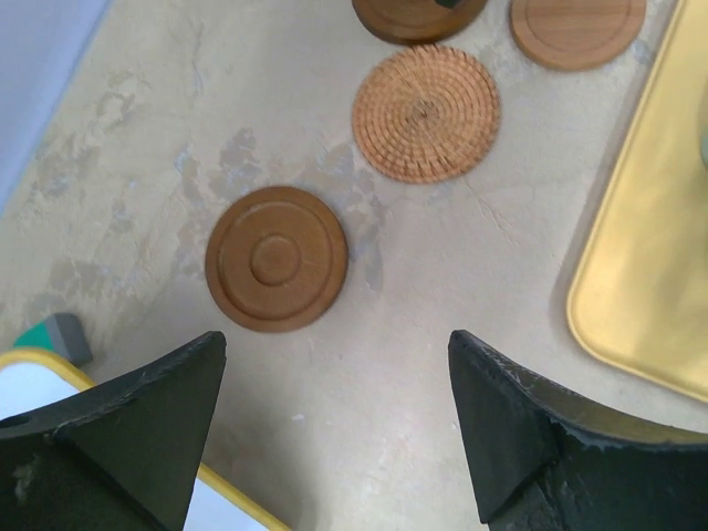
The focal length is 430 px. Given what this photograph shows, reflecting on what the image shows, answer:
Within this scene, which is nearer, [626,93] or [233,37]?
[626,93]

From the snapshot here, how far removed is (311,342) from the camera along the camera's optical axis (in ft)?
1.031

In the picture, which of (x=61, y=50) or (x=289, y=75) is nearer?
(x=289, y=75)

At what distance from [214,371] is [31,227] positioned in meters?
0.346

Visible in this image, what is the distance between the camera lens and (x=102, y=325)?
348 mm

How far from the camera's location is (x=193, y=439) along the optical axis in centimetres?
11.8

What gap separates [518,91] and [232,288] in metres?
0.254

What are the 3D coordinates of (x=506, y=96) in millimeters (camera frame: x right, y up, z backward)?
(107, 125, -311)

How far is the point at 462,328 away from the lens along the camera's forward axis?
29.6cm

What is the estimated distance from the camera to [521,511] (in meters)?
0.086

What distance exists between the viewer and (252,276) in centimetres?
32.1

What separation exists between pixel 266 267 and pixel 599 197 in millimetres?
240

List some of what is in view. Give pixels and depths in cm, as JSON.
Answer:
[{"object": "brown wooden coaster", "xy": [278, 258], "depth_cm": 32.1}, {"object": "green eraser", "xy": [55, 333], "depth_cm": 33.4}]

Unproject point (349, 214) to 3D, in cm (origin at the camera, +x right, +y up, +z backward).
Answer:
(-0.8, 4.1, -32.1)

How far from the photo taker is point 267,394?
0.315 meters

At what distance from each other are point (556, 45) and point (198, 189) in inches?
11.43

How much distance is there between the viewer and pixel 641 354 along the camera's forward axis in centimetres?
27.1

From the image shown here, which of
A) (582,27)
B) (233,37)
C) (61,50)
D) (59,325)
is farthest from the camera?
(61,50)
